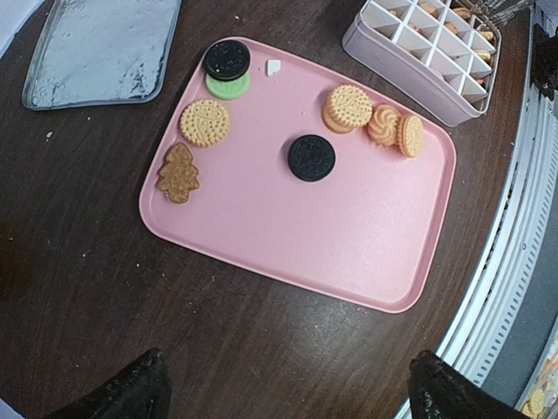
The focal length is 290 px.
Q: depth of the point at (527, 89)
A: 36cm.
Q: So how far is the point at (148, 131) from the point at (64, 131)?
A: It's about 10cm.
Q: Give me the range from the camera to the point at (221, 228).
A: Approximately 27cm.
Q: i need the depth for the point at (148, 131)
A: Close to 26cm.
